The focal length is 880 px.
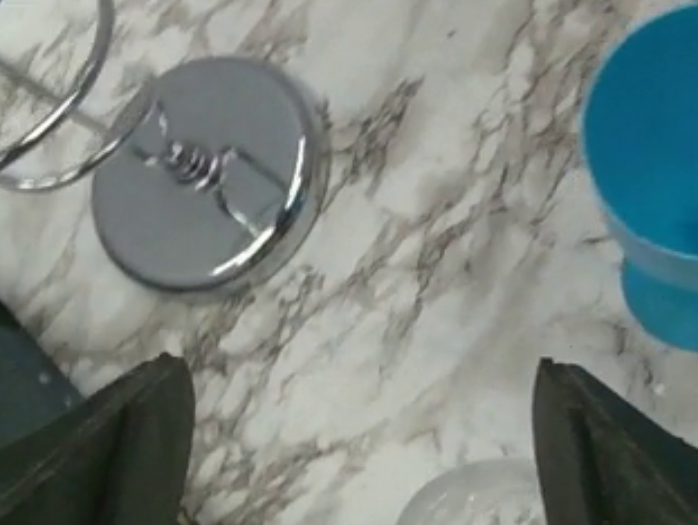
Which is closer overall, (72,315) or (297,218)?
(297,218)

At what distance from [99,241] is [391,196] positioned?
0.173m

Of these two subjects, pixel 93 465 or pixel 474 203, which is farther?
pixel 474 203

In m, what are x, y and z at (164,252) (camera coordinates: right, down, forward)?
(-0.102, -0.006, 0.495)

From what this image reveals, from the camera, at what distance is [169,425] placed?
133 mm

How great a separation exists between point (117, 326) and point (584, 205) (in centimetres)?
27.2

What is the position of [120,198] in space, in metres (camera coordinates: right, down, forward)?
(-0.132, -0.037, 0.516)

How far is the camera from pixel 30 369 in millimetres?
483

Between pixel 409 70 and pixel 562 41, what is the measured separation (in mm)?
86

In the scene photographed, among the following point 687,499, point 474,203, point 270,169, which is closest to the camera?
point 687,499

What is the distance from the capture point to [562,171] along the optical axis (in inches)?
17.52

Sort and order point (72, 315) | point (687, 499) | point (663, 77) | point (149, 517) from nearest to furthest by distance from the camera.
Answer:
1. point (687, 499)
2. point (149, 517)
3. point (663, 77)
4. point (72, 315)

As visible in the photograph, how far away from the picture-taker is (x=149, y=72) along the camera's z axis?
1.854ft

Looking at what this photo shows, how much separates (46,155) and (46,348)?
0.422 ft

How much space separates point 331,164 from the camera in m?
0.495

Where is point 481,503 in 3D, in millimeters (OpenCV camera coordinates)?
(63, 114, 413)

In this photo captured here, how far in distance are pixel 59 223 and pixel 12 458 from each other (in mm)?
479

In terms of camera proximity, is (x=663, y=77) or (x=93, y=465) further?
(x=663, y=77)

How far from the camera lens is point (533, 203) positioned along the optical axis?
446mm

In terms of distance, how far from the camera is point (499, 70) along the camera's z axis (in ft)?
1.556

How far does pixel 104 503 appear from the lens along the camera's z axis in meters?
0.104

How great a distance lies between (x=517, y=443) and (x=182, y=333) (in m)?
0.198

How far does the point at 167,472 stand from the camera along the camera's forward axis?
0.131 meters
